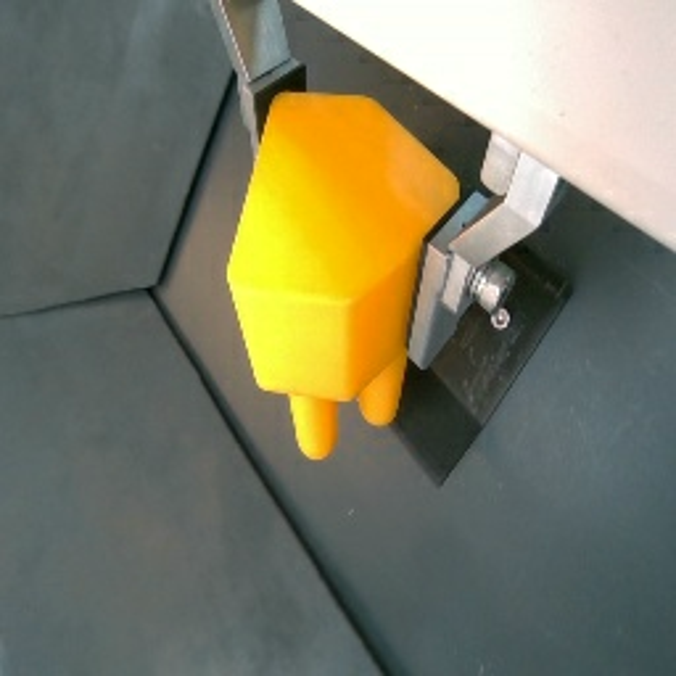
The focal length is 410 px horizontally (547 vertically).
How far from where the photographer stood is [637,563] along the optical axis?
0.214 metres

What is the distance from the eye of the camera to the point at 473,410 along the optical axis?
250mm

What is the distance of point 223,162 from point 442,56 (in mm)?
319

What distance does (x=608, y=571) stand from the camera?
0.221m

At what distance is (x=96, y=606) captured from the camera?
304 mm

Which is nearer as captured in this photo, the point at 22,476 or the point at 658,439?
the point at 658,439

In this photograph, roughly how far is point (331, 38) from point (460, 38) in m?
0.263

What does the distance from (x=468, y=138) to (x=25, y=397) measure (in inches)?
16.02

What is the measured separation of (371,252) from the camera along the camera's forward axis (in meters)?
0.110

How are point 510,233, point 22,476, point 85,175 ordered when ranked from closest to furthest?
point 510,233 < point 22,476 < point 85,175

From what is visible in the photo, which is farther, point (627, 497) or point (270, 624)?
point (270, 624)

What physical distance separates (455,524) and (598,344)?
117mm

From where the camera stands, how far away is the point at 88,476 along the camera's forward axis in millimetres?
343

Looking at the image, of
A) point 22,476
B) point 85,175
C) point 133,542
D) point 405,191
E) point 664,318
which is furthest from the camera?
point 85,175

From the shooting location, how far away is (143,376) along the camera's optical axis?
0.381m

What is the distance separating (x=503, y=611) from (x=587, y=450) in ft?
0.298

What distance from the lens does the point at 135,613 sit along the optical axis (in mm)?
301

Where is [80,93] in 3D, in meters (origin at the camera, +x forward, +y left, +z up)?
(0.342, 0.209, 0.154)

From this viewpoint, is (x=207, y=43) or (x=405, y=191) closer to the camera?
(x=405, y=191)

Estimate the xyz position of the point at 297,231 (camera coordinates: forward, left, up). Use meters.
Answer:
(0.114, 0.009, 0.022)

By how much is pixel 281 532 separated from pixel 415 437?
140 millimetres

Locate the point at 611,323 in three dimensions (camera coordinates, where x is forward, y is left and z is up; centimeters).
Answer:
(21.7, -14.9, 0.6)

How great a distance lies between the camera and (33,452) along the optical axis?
352 mm
